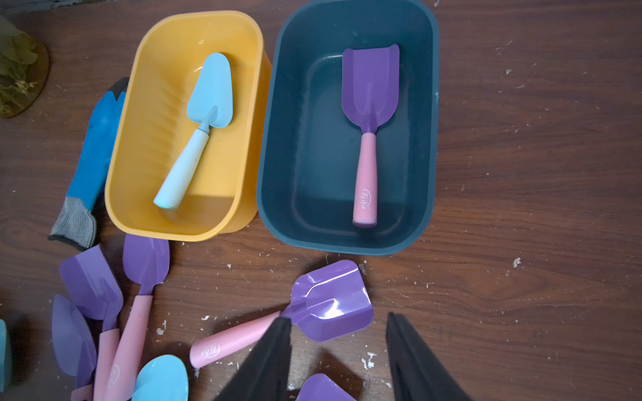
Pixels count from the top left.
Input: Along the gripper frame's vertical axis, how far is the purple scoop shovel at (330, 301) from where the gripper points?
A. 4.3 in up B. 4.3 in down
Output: B
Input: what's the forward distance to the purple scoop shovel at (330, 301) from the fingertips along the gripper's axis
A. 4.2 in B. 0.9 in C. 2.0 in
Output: A
